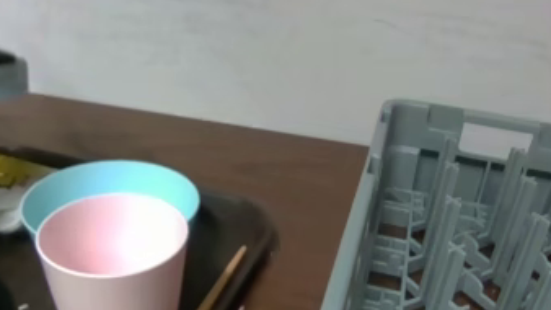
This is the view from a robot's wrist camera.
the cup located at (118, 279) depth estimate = 23.8 cm
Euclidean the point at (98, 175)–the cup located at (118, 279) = 18.2 cm
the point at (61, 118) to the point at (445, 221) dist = 46.3 cm
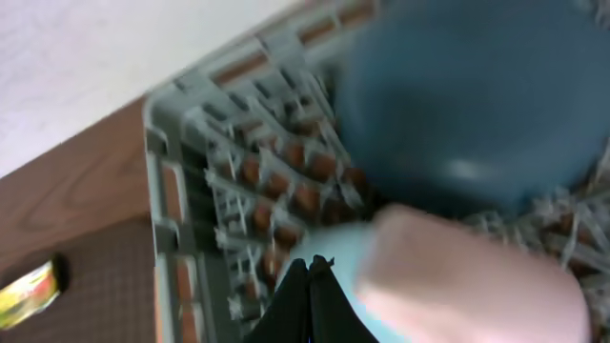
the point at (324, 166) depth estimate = 32.4 cm
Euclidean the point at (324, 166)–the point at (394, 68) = 13.1 cm
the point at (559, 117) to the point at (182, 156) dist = 31.5 cm
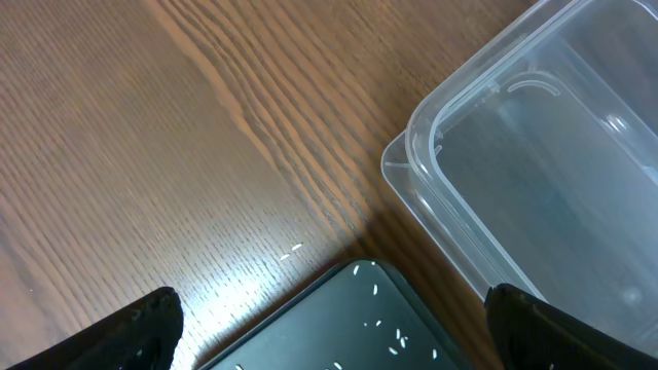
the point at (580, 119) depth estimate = 21.4 cm
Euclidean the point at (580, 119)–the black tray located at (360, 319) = 19.3 cm
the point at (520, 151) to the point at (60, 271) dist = 33.2 cm
